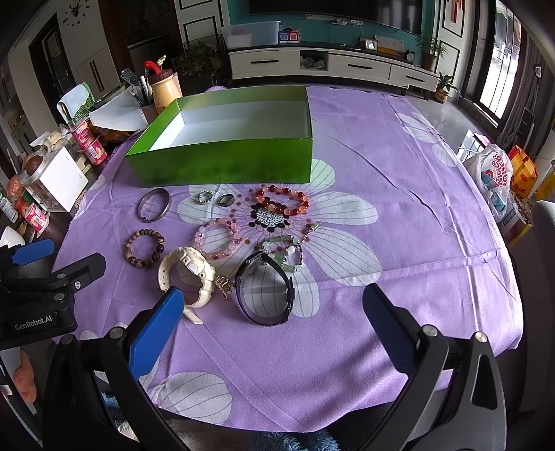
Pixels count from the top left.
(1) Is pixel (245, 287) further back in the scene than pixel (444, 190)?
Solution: no
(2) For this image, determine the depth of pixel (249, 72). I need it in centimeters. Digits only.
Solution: 151.9
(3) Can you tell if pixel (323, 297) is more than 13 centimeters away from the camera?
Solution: yes
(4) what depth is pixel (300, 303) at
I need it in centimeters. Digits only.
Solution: 20.3
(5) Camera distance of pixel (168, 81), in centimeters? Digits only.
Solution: 36.5
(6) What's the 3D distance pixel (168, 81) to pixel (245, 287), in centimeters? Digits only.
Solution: 47.6
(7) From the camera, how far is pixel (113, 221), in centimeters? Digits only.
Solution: 28.1
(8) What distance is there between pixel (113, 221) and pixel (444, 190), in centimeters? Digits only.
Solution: 55.9
